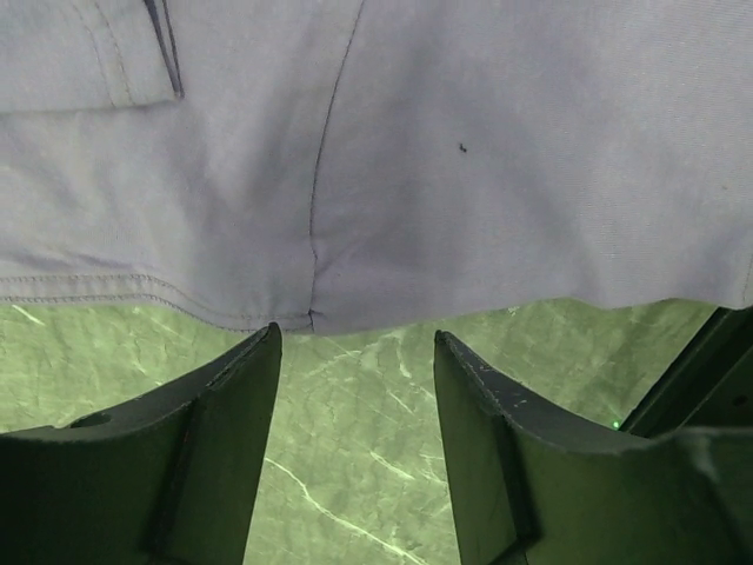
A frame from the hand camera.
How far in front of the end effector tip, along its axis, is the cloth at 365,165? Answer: The cloth at 365,165 is 50 millimetres ahead.
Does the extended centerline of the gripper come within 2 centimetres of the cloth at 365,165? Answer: No.
